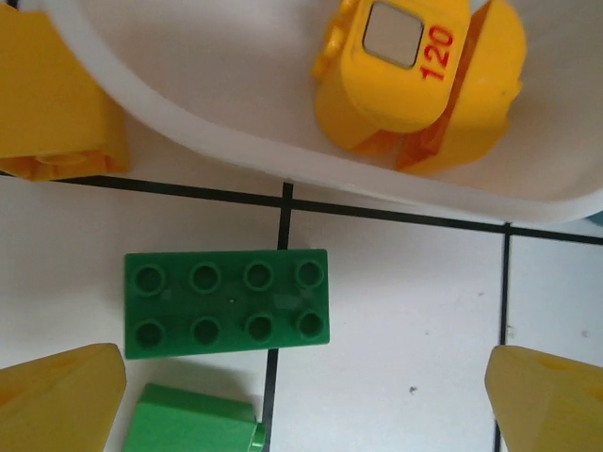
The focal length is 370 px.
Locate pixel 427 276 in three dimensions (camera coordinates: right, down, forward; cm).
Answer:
(5.2, 2.0, 15.3)

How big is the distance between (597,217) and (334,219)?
11.6cm

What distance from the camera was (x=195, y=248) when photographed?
133mm

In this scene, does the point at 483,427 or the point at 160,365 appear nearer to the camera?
the point at 160,365

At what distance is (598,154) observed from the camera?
0.102 m

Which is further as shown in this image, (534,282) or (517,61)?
(534,282)

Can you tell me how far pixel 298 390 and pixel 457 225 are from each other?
0.093 meters

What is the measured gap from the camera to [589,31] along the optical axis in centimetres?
12.6

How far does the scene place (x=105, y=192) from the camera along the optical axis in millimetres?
128

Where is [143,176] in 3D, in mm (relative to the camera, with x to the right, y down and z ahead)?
(-55, -18, 131)

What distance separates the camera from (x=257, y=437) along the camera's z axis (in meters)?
0.125

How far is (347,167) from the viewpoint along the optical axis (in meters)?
0.079

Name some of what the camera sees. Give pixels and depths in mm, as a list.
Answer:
- flat green eight-stud plastic brick [226, 303]: 115 mm
- glossy white tiled tabletop [396, 319]: 149 mm
- white plastic bin [236, 151]: 75 mm

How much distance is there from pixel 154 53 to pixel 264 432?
13.8 centimetres

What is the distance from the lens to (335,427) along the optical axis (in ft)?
0.462

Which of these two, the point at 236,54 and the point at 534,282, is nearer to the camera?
the point at 236,54

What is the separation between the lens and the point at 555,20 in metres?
0.139

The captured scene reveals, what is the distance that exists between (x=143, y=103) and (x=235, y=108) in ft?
0.229
